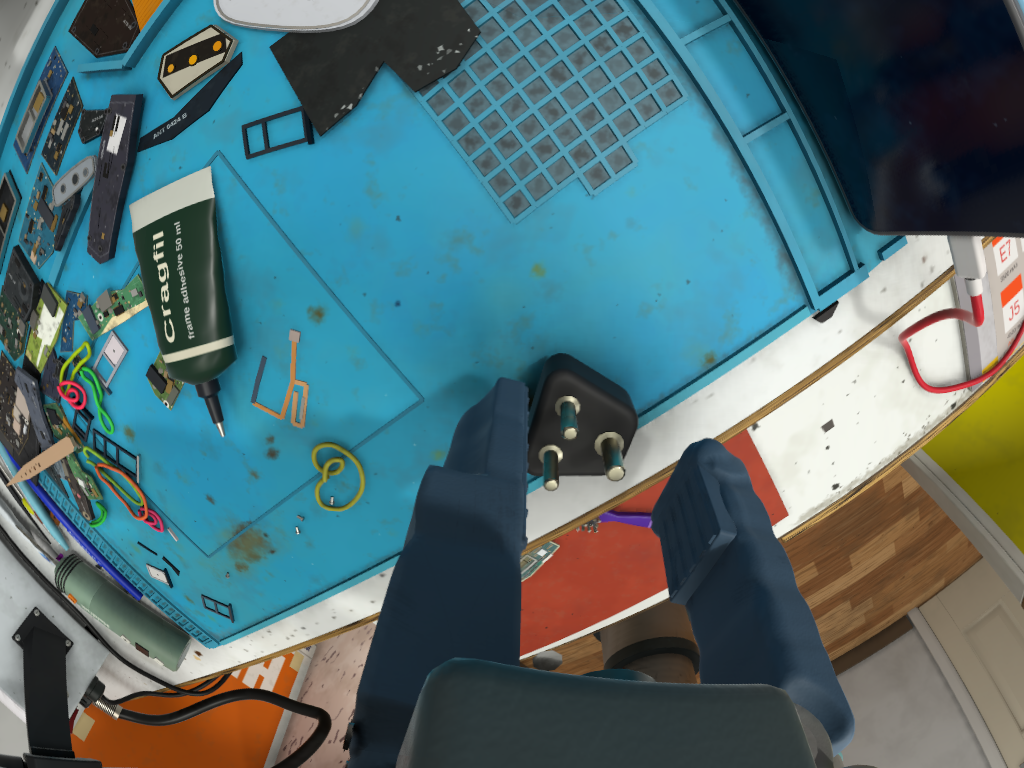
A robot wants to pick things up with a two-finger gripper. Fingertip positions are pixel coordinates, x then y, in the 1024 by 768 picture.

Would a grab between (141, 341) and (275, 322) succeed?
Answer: Yes

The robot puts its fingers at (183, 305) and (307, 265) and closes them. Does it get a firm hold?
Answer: No

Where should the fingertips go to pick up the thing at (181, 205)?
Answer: [[148, 327], [256, 299]]

